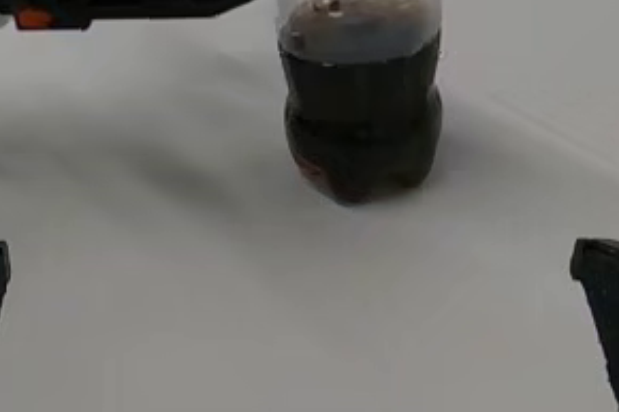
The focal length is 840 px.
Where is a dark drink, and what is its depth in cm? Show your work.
Location: (361, 114)
Opposite edges: (287, 105), (438, 94)
Apparent span = sqrt((438 - 287)**2 + (105 - 94)**2) = 151 px
Real span ~ 5.8 cm
Depth = focal length * real span / apparent span = 840 * 5.8 / 151 = 32.3 cm
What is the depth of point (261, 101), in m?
0.401
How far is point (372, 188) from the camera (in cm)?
33.2
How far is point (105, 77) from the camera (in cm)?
44.1
